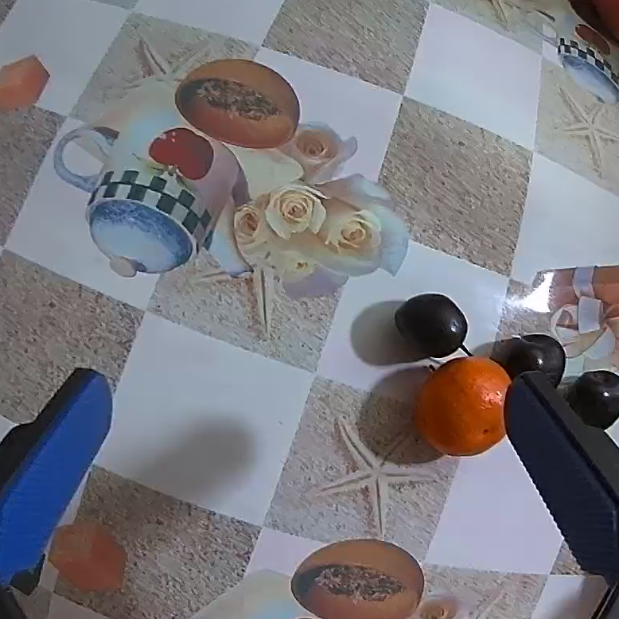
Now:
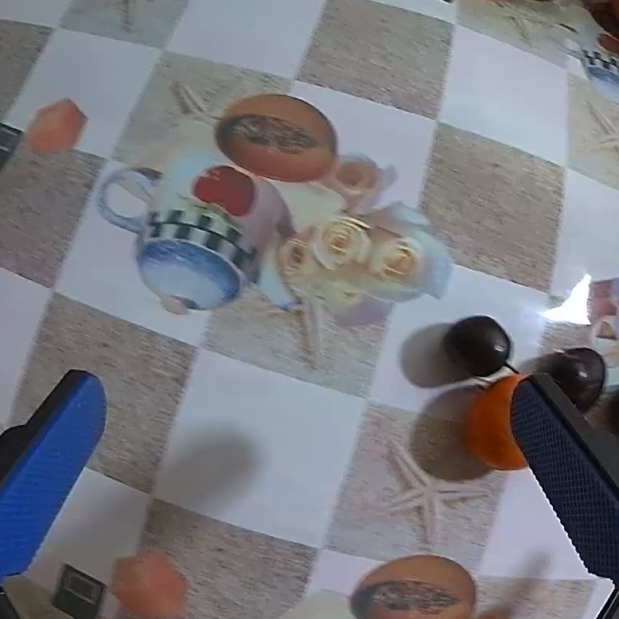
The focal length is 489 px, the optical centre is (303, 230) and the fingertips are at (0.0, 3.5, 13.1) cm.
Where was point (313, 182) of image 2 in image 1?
[272, 149]
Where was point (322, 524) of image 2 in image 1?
[264, 501]
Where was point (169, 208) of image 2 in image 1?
[125, 168]
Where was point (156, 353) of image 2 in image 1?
[102, 316]
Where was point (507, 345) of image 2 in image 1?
[463, 327]
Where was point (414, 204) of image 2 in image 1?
[375, 178]
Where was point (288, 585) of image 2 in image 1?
[228, 562]
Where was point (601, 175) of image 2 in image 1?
[569, 162]
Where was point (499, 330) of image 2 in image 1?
[455, 311]
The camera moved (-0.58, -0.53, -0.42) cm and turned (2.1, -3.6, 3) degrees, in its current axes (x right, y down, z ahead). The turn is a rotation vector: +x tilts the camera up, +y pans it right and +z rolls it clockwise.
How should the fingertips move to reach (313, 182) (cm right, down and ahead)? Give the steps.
Same point in image 1: (272, 149)
Lens distortion: small
Without the rotation = (272, 149) rotated by (-2.1, 3.6, -3) degrees = (299, 168)
Shift in x = 299 - 313 = -14 px
Pixels from centre = 299 - 303 = -4 px
Depth = (focal length · move right - pixels from centre · move ahead) / shift = (489 · (-0.58) - (-4) · (-0.42)) / (-14) = (-283.62 - 1.68) / (-14) = -285.3 / (-14) = 20.4 cm
Right of the camera = (x - centre x) · depth / focal length = (313 - 303) · 20.4 / 489 = 0.4 cm
Down from the camera = (y - centre y) · depth / focal length = (182 - 230) · 20.4 / 489 = -2.0 cm
Offset = (right, down, depth) - fingertips = (0.4, -2.0, 20.4) - (0.0, 3.5, 13.1) = (0.4, -5.5, 7.3) cm
Between the fingers? no
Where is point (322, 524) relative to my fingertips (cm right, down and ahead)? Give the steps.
Same point in image 1: (264, 501)
Lens distortion: too large to triangulate
Depth ≈ 15.6 cm
Right of the camera ≈ 0.7 cm
Down from the camera ≈ 10.8 cm
Offset = (right, down, depth) - fingertips = (0.7, 10.8, 15.6) - (0.0, 3.5, 13.1) = (0.7, 7.3, 2.5) cm
Between the fingers? no
